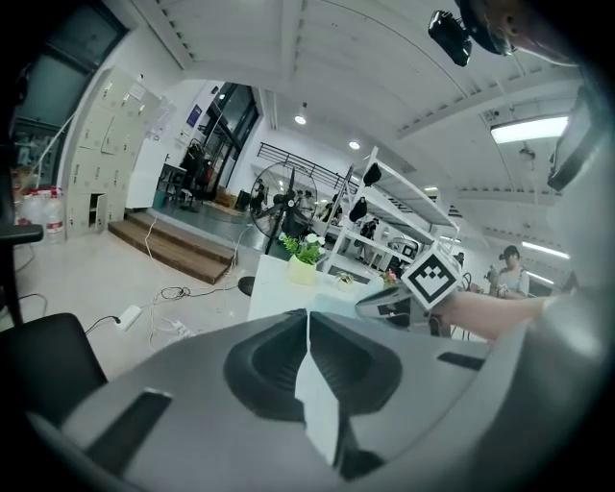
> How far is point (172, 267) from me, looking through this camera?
48 in
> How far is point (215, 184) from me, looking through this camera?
185 in
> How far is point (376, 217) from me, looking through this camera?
87 in
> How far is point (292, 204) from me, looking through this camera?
54 in
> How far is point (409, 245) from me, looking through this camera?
72 in
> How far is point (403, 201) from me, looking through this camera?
81 in
